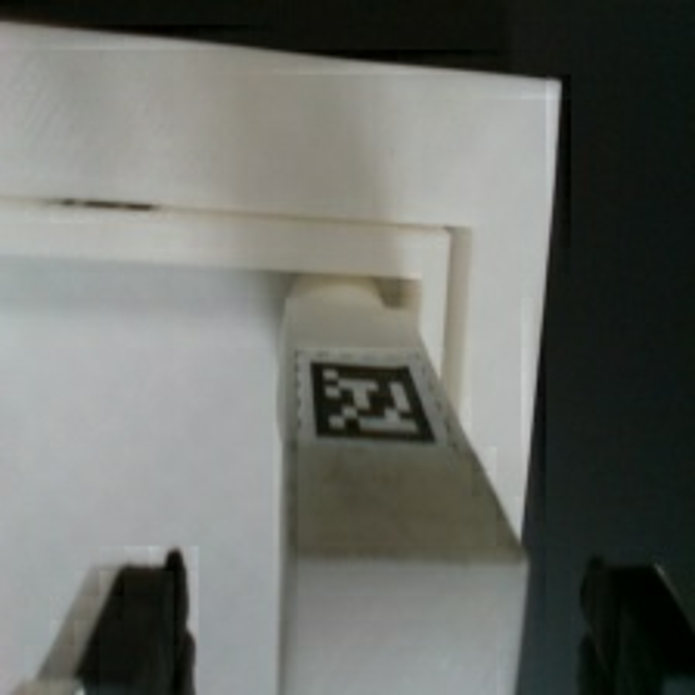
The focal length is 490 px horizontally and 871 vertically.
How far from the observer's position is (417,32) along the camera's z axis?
137 millimetres

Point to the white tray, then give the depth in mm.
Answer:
(187, 435), 146 mm

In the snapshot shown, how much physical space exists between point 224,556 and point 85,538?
4.1 centimetres

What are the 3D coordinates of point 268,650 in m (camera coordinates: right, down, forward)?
(-0.028, 0.057, 0.162)

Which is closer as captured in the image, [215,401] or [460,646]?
[460,646]

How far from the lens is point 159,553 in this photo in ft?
0.495

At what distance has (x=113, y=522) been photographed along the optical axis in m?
0.147

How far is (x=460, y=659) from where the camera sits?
60 mm

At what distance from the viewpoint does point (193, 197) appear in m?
0.110

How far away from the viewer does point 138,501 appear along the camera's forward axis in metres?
0.147

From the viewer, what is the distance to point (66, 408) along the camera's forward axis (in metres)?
0.140

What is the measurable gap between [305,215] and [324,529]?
61 millimetres

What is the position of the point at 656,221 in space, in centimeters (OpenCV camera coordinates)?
(9.6, -2.1, 15.5)

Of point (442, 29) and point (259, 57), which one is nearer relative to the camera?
point (259, 57)

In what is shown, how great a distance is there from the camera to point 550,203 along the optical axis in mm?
121

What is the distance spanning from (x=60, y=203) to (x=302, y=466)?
7.3 cm

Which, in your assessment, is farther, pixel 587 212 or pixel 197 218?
pixel 587 212

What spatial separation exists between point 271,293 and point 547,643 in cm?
12.3
